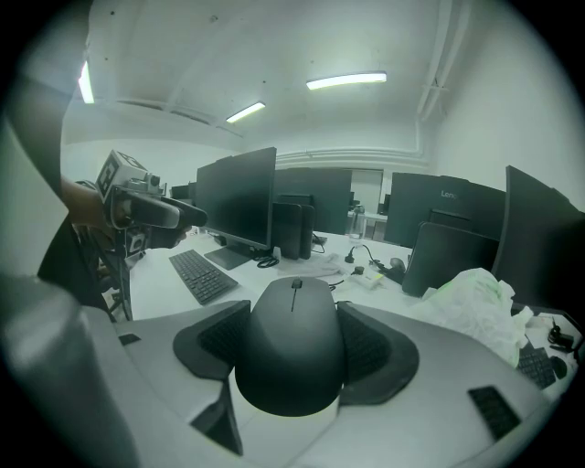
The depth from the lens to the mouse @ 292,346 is 6 cm.
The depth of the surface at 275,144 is 347 cm.
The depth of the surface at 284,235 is 58 cm.
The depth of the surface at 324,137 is 279 cm.
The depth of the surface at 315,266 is 57 cm.
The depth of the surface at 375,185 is 289 cm.
